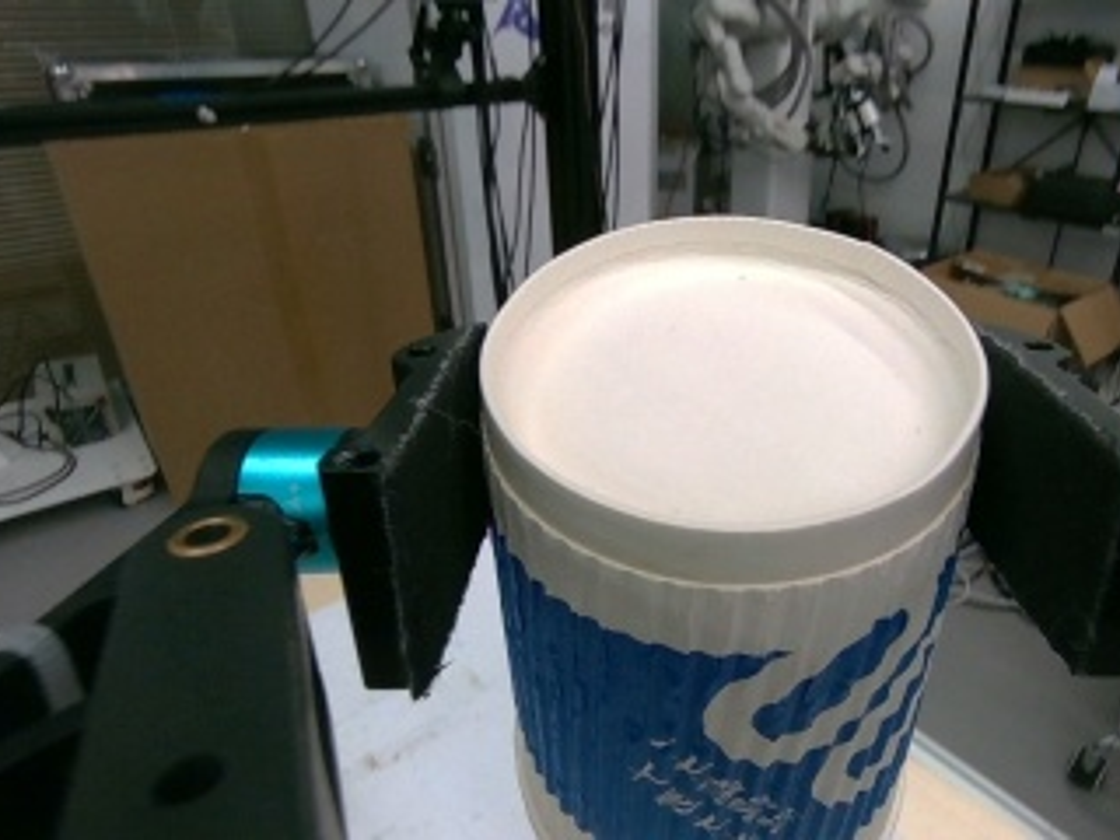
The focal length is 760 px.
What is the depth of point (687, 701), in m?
0.08
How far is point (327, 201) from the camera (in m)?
1.80
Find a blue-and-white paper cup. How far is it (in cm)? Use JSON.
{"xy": [736, 369], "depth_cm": 9.5}
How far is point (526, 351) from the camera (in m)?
0.10
